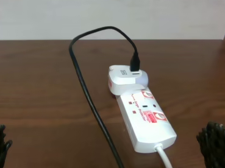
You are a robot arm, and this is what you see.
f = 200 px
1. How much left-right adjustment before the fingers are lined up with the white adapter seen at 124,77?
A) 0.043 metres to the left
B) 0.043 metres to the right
B)
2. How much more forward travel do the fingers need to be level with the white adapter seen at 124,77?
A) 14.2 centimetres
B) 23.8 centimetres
B)
